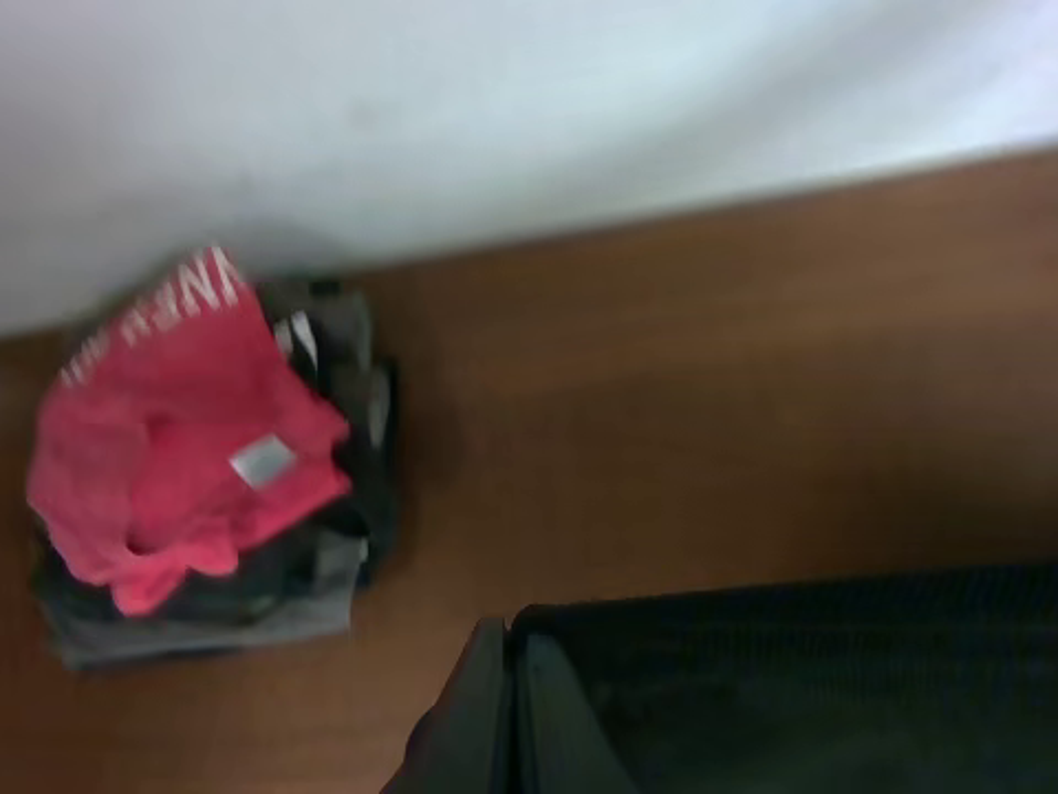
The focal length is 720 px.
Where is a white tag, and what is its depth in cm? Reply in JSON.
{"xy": [263, 459], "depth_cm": 47.2}
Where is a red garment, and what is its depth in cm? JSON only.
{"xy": [155, 488], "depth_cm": 44.9}
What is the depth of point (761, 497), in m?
0.535
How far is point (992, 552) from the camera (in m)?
0.500
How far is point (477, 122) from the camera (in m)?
0.513
